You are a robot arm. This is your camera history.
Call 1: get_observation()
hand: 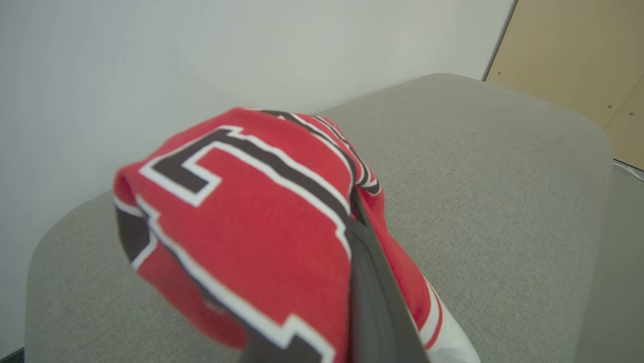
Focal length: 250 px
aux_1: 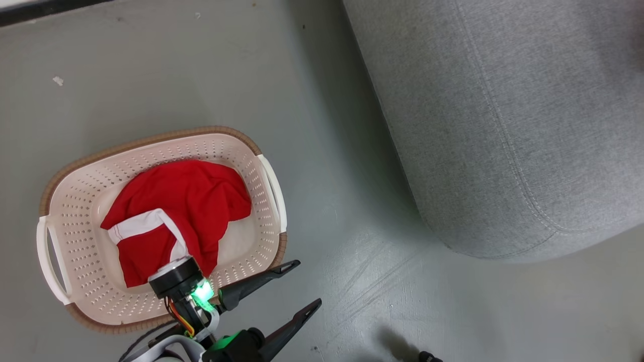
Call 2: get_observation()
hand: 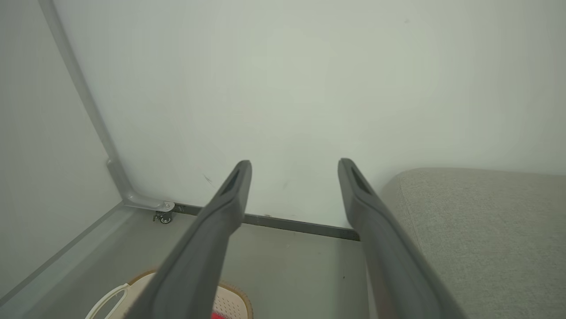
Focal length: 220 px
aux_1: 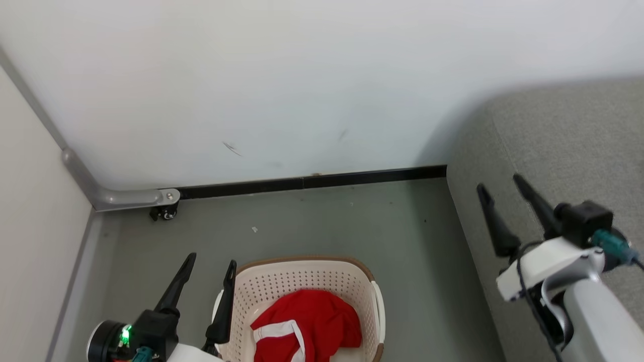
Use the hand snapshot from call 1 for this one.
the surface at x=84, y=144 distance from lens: 30.8 centimeters
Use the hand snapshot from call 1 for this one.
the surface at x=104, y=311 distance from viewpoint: 15.2 centimeters
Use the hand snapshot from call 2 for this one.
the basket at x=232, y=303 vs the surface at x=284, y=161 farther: the surface at x=284, y=161
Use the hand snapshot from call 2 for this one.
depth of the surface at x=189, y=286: 5.7 centimeters
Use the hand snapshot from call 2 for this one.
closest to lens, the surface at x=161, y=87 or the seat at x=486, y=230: the seat at x=486, y=230
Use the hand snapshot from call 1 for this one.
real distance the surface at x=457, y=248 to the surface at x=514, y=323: 6.3 centimeters
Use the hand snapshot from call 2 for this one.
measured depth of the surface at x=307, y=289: 57.1 centimeters
